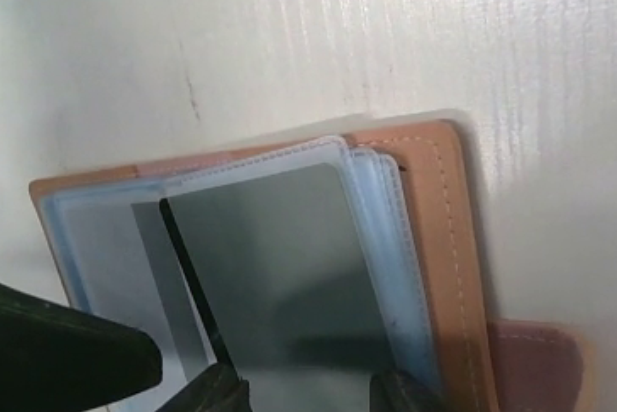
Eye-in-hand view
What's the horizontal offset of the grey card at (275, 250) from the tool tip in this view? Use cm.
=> For the grey card at (275, 250): 0.8 cm left.
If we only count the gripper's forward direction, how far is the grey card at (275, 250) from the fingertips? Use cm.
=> Roughly 2.7 cm.
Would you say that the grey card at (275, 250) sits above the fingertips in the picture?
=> Yes.
